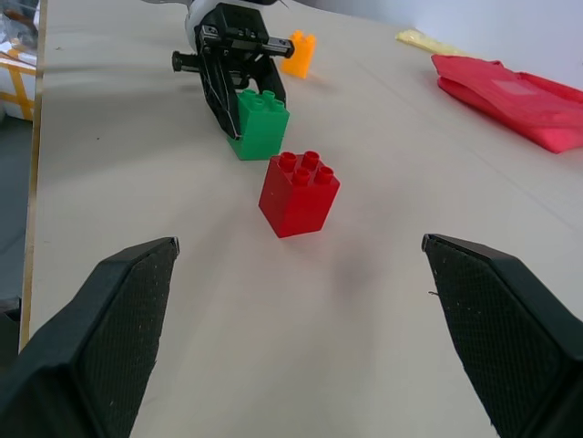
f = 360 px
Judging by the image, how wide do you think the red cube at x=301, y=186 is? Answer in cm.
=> 4.2 cm
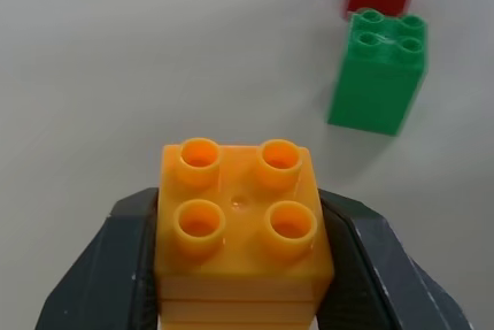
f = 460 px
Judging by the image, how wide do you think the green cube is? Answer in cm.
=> 3.3 cm
